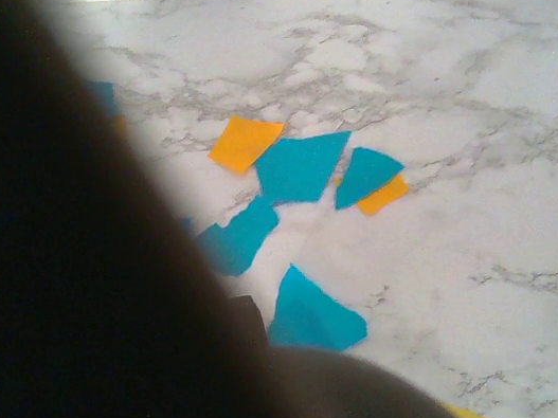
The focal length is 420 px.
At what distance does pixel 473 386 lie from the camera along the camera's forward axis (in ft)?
0.896

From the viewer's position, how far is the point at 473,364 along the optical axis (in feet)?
0.918

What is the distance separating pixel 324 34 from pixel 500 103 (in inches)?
7.20

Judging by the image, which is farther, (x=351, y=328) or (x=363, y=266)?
(x=363, y=266)

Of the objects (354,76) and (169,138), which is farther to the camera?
(354,76)

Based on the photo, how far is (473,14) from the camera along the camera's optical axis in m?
0.447

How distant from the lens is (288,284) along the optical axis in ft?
1.009

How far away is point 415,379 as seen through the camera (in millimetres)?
276

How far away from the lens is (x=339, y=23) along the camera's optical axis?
0.441m

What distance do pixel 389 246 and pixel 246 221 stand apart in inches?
4.45

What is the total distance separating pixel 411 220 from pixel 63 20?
0.414 metres

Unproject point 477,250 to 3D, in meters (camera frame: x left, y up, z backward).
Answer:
(-0.152, -0.032, -0.319)

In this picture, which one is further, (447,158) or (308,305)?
(447,158)

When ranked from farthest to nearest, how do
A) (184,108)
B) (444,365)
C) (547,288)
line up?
(184,108), (547,288), (444,365)

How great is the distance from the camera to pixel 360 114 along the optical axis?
0.383 meters

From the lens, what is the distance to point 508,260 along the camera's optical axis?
12.41 inches

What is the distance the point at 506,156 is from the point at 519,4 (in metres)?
0.205

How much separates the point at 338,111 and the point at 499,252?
180 mm

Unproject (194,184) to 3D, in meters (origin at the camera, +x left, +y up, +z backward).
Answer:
(0.071, 0.020, -0.349)

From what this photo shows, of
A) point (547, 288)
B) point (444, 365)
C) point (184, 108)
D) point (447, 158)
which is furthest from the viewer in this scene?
point (184, 108)

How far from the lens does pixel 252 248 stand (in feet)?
1.054

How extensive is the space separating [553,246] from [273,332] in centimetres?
22.5

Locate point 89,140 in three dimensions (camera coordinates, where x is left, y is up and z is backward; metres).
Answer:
(0.170, 0.061, -0.371)
